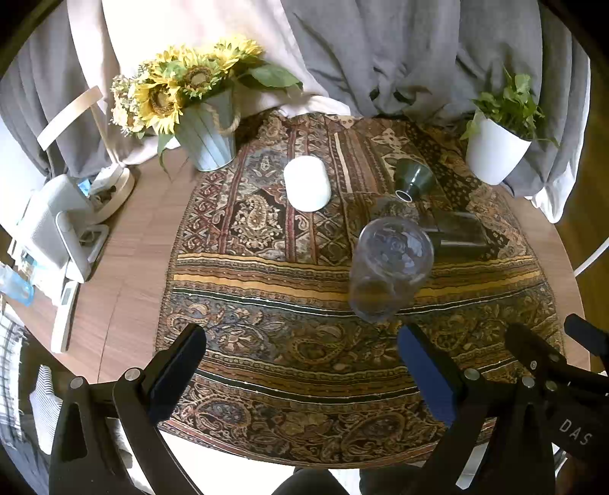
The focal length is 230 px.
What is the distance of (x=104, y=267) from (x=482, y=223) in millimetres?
718

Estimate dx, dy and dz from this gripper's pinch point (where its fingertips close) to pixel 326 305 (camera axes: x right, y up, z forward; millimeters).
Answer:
(30, -23, 149)

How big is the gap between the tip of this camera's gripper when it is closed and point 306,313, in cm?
14.8

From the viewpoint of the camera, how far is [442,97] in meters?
0.335

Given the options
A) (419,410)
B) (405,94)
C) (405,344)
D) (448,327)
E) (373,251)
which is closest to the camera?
(405,344)

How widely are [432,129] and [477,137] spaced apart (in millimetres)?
130

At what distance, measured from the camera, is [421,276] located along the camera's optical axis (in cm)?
16.3

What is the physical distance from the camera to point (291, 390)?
0.749 feet

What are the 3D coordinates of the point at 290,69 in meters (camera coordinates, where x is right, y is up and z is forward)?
(-0.023, 0.387, 0.365)

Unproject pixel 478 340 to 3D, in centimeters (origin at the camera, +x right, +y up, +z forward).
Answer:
(23.5, -11.0, 23.1)

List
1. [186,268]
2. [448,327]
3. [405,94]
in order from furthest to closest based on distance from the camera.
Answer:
[405,94], [186,268], [448,327]

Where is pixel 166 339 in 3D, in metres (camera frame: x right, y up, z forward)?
(-0.183, -0.110, 0.264)

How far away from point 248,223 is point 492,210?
1.516 ft

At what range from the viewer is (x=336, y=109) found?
1.550 ft

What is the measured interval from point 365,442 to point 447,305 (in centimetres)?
19.9

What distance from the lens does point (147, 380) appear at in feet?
0.200

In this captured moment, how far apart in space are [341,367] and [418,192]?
0.936ft

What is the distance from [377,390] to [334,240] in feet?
0.672

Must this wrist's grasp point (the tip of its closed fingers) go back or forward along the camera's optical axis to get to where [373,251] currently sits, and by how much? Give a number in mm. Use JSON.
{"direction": "forward", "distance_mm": 45}

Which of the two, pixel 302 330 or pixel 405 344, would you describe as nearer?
pixel 405 344

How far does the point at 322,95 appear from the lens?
47.0cm

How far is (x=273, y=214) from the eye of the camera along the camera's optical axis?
36.2 centimetres

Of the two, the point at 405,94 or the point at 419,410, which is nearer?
the point at 419,410

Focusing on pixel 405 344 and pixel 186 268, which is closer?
pixel 405 344

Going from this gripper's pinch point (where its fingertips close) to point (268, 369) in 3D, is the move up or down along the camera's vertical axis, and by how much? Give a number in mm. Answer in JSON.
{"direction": "down", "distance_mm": 92}

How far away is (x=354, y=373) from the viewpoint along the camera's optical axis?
233 mm

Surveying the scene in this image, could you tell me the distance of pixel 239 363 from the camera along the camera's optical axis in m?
0.247
